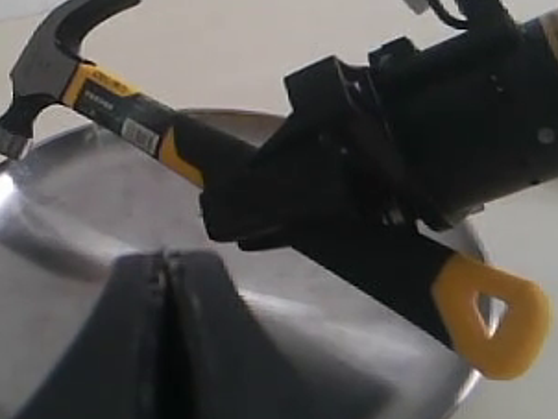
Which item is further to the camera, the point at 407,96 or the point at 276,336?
the point at 276,336

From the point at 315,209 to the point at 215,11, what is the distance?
16.98 inches

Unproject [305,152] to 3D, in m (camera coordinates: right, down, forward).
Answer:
(0.009, -0.018, 0.297)

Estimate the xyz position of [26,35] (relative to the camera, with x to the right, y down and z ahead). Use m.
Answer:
(-0.188, -0.128, 0.656)

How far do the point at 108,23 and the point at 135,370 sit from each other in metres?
0.62

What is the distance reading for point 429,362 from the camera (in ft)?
1.29

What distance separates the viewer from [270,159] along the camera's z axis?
305mm

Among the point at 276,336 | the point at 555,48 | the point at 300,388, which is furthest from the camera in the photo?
the point at 276,336

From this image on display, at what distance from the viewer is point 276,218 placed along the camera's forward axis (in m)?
0.31

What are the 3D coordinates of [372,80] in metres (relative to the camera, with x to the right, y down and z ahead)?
(0.031, -0.042, 0.302)

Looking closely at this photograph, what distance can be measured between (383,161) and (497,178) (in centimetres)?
3.5

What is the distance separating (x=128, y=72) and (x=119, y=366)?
542mm

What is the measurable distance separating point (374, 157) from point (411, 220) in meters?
0.03

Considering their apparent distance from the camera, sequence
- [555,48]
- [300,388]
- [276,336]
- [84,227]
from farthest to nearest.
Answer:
[84,227] → [276,336] → [555,48] → [300,388]

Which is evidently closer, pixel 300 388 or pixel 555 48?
pixel 300 388

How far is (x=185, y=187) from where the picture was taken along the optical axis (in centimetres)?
49.2

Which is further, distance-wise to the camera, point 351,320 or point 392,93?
point 351,320

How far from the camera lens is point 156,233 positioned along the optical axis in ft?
1.51

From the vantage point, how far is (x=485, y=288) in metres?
0.29

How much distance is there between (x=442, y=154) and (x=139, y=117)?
12.9 cm

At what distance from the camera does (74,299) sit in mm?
421

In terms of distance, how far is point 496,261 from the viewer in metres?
0.46

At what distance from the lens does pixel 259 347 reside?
0.307 feet
